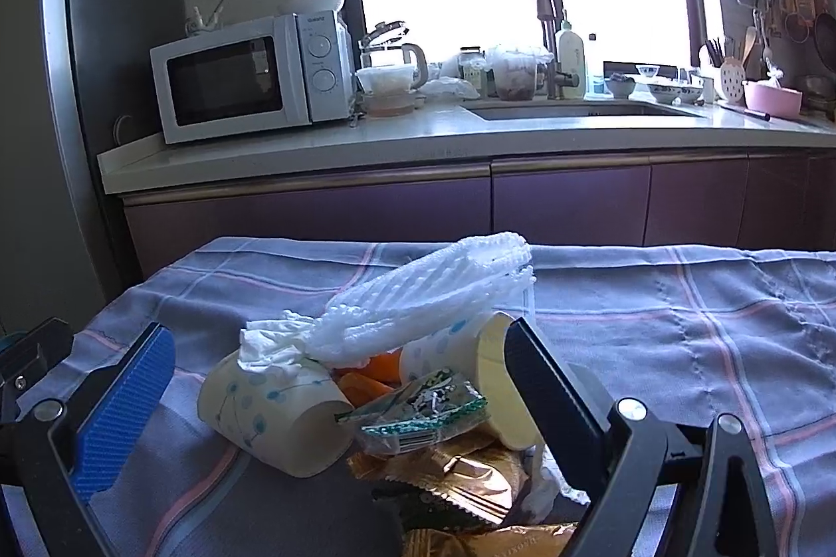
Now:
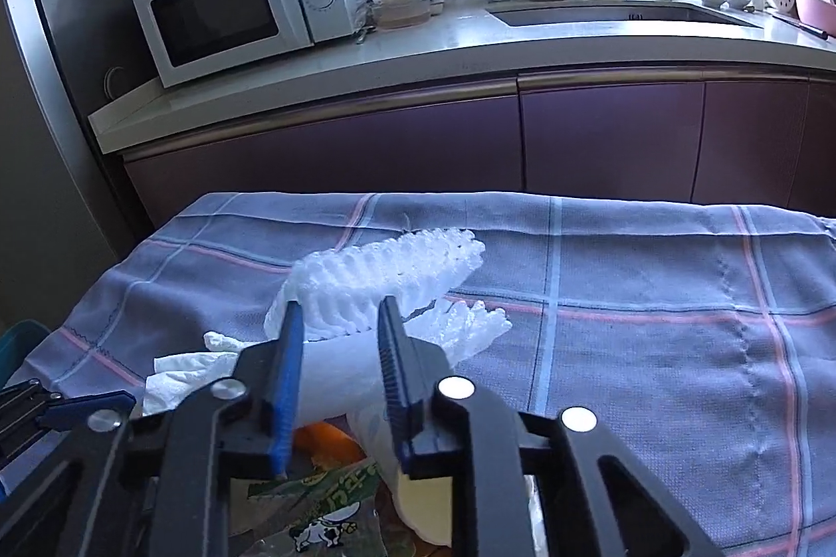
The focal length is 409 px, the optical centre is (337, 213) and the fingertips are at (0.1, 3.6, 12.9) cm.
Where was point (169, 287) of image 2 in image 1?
[204, 301]
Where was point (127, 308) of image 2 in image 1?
[162, 316]
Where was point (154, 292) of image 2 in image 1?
[191, 304]
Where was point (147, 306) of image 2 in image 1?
[185, 314]
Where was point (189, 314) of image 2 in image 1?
[231, 319]
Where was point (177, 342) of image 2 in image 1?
[221, 341]
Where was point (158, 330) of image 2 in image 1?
[199, 332]
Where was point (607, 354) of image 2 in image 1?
[576, 339]
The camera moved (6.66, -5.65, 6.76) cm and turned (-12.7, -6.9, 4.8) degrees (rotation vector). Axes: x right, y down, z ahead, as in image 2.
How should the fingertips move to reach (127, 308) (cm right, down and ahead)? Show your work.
Match in image 1: (162, 316)
Lens distortion: too large to triangulate
Estimated depth ≈ 31.8 cm
Right of the camera ≈ -18.4 cm
Down from the camera ≈ 8.3 cm
From the fingertips = (right, down, depth) - fingertips = (-18.4, 8.3, 31.8) - (0.1, 3.6, 12.9) = (-18.5, 4.7, 18.9) cm
Between the fingers? no
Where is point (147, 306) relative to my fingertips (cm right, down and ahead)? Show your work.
Match in image 1: (185, 314)
Lens distortion: too large to triangulate
Estimated depth ≈ 30.9 cm
Right of the camera ≈ -15.9 cm
Down from the camera ≈ 7.8 cm
From the fingertips = (right, down, depth) - fingertips = (-15.9, 7.8, 30.9) - (0.1, 3.6, 12.9) = (-16.0, 4.2, 18.0) cm
Between the fingers? no
